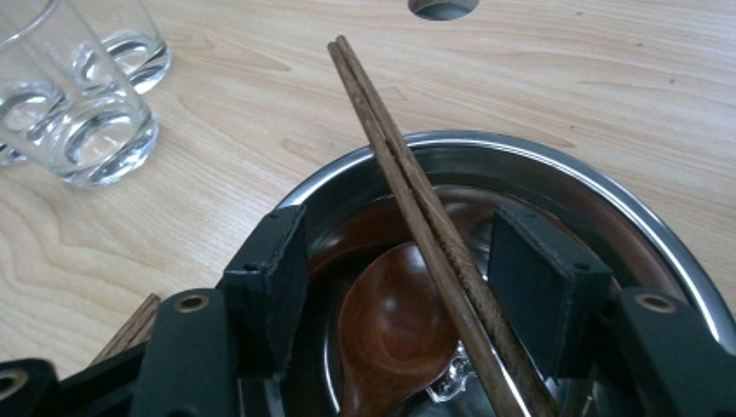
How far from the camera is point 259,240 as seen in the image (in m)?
0.081

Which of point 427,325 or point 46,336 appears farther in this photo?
point 46,336

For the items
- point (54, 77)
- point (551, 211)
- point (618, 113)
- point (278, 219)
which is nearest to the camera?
point (278, 219)

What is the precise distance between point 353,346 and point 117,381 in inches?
2.78

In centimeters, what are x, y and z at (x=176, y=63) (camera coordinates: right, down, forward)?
(-13.7, -10.4, 27.0)

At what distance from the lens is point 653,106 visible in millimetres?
192

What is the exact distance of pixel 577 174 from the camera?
120 mm

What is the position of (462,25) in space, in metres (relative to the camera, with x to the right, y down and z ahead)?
(0.063, -0.121, 0.247)

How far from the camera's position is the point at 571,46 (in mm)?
223

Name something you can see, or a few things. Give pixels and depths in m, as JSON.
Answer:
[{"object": "spoon", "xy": [391, 330], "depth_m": 0.129}, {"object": "steel bowl", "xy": [599, 186], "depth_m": 0.117}]

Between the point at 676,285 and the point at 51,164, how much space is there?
274 millimetres

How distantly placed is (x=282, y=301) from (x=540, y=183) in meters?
0.096

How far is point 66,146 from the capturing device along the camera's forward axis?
19.0 cm

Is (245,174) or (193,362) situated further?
(245,174)

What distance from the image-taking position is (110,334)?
0.168 metres

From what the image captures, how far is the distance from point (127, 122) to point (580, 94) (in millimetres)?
247

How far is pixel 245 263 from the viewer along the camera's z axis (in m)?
0.071

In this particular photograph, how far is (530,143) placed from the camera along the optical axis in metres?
0.129
